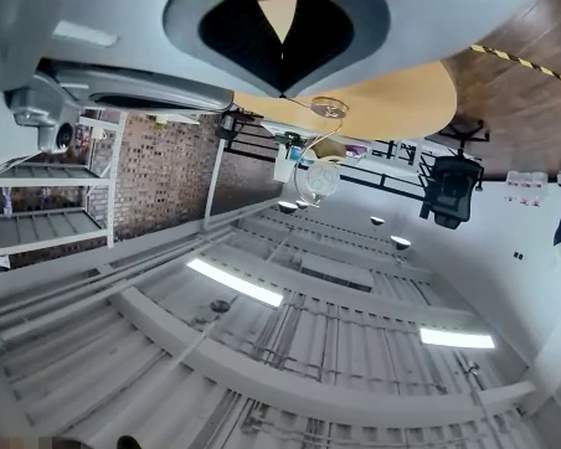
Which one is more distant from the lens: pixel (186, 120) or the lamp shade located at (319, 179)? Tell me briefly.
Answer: Pixel (186, 120), I'd say.
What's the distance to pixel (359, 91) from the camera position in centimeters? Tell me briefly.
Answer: 46 cm or so.
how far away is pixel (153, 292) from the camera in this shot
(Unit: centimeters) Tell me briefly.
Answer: The depth is 225 cm.
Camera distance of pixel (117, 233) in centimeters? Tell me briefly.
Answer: Roughly 196 cm from the viewpoint.
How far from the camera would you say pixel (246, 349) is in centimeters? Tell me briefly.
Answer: 196 cm or so.
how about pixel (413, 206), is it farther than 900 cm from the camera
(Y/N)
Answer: N.
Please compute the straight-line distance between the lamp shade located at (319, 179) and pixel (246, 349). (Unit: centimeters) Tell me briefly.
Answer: Approximately 211 cm.
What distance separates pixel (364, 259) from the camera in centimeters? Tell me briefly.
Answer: 466 cm or so.
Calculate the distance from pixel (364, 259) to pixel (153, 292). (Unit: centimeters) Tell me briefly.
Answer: About 454 cm, straight-line.
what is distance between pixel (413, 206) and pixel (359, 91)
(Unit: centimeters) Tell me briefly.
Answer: roughly 563 cm
